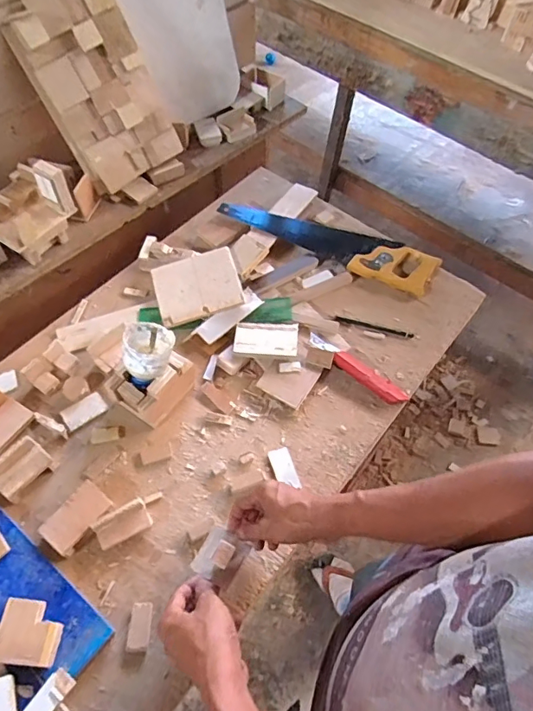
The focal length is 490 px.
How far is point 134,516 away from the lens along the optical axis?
0.630 metres

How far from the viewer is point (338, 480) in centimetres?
68.1

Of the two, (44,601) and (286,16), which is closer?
(44,601)

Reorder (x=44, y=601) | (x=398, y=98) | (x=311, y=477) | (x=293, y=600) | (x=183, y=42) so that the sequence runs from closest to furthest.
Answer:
1. (x=44, y=601)
2. (x=311, y=477)
3. (x=183, y=42)
4. (x=293, y=600)
5. (x=398, y=98)

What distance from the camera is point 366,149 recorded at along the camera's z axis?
2223 millimetres

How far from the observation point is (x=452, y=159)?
7.259ft

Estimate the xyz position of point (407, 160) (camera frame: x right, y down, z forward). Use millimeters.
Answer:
(643, -887, 2228)

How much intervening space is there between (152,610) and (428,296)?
64.9cm

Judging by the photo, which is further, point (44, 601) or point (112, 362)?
point (112, 362)

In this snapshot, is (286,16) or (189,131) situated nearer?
(189,131)

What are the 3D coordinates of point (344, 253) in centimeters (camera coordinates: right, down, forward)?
(14.4, -18.7, 90.0)

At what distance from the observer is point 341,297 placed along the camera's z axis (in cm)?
84.5

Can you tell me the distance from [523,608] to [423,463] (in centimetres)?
126.5

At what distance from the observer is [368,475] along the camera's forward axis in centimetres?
145.4

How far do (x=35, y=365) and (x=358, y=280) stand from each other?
1.788ft

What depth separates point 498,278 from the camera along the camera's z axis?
5.458 ft

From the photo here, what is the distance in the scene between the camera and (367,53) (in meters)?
1.438

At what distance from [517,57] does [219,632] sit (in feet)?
4.961

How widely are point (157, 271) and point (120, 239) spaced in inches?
11.28

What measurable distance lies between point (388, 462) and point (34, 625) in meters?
1.123

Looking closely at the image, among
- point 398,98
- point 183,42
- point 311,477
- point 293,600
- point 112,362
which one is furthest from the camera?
point 398,98

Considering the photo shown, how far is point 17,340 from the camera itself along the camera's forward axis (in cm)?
99.8

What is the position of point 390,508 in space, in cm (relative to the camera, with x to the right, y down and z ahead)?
(12.0, 14.7, 47.2)
